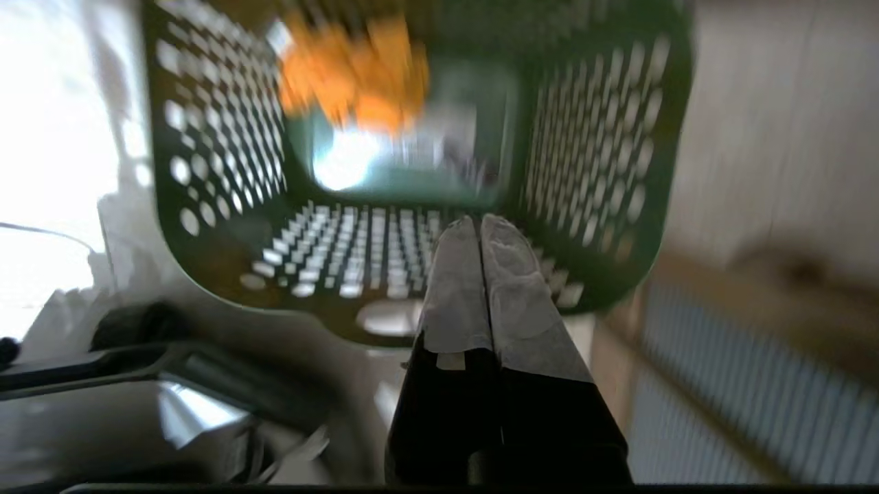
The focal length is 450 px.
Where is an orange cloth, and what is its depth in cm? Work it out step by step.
Pixel: (364, 77)
Edges: (282, 66), (428, 77)
Size in the image = √((428 − 282)² + (77 − 66)²) = 146 px
True size ≈ 17.4 cm
Distance from the camera = focal length × true size / size in the image = 450 × 17.4 / 146 = 53.6 cm
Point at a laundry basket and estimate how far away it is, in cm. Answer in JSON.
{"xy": [584, 81], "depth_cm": 47.7}
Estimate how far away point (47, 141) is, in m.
0.569
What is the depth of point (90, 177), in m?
0.585
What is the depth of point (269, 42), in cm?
46.2
